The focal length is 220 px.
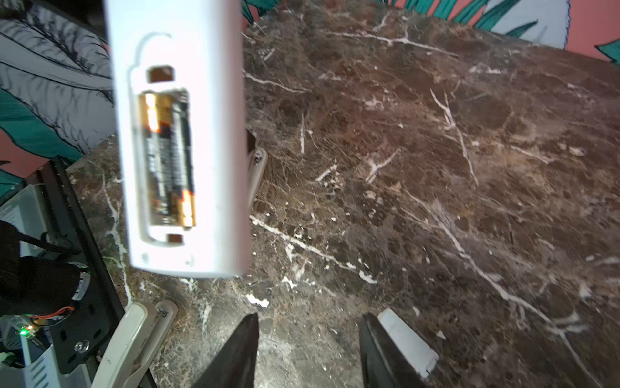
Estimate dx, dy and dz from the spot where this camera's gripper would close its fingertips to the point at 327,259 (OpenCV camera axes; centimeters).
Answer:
(2.7, 1.8, 17.8)

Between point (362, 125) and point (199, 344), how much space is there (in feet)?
1.18

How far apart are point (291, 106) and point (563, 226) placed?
1.298 feet

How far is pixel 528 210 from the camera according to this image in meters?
0.25

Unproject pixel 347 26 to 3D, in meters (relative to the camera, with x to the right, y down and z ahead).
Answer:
(0.086, -0.349, 0.466)

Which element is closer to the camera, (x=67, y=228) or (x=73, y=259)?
(x=73, y=259)

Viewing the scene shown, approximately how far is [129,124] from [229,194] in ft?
0.15

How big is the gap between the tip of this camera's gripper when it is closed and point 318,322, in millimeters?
170

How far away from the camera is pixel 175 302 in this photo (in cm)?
28.5

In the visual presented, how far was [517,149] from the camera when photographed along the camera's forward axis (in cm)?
28.7

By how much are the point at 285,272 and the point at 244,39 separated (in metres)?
0.52

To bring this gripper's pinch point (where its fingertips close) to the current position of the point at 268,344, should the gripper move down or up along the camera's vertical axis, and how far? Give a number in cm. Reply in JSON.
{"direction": "down", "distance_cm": 10.1}

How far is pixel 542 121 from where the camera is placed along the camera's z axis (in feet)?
0.97

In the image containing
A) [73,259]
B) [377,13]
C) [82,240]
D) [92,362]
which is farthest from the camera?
[377,13]

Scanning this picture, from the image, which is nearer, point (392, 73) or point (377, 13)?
point (392, 73)

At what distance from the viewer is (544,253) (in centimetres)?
23.3

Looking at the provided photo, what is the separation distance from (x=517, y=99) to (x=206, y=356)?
0.53 metres

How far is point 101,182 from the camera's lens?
0.40 meters

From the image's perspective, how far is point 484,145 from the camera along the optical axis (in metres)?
0.30

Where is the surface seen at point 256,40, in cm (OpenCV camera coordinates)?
(-11.9, -35.3, 51.0)

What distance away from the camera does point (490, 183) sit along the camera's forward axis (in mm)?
275

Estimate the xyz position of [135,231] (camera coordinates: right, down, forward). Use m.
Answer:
(-0.068, 0.011, 0.086)

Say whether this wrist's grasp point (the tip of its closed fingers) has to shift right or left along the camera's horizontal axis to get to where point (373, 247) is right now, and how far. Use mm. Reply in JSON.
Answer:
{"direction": "right", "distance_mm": 82}

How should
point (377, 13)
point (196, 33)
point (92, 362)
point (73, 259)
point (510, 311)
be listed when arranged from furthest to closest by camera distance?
point (377, 13) → point (73, 259) → point (92, 362) → point (510, 311) → point (196, 33)

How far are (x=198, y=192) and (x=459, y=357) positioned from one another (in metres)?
0.27

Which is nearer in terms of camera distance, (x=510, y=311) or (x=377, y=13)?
(x=510, y=311)

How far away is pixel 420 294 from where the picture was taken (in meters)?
0.24
